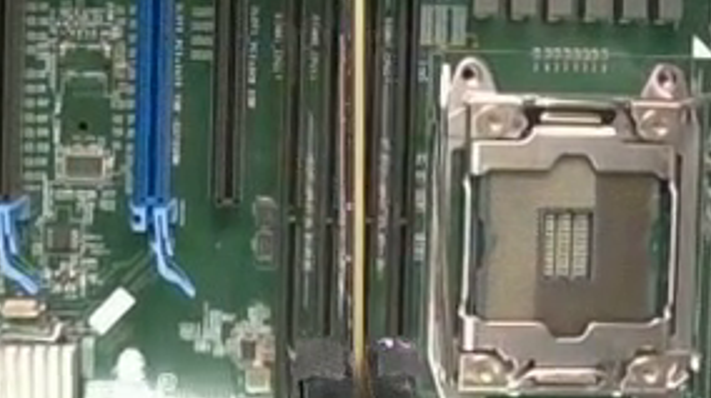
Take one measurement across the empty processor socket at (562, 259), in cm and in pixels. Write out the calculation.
Actual size ≈ 8.3 cm
Opposite edges: (561, 393), (565, 97)
Apparent size = √((565 − 561)² + (393 − 97)²) = 296 px
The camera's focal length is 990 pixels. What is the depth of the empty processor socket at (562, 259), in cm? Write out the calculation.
Distance = focal length × actual size ÷ apparent size = 990 × 8.3 ÷ 296 = 27.8 cm
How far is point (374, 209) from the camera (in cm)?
27.5
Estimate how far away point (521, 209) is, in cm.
27.6
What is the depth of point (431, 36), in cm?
27.7
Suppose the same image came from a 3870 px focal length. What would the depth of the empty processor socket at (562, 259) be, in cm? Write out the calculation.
Distance = focal length × actual size ÷ apparent size = 3870 × 8.3 ÷ 296 = 108.5 cm
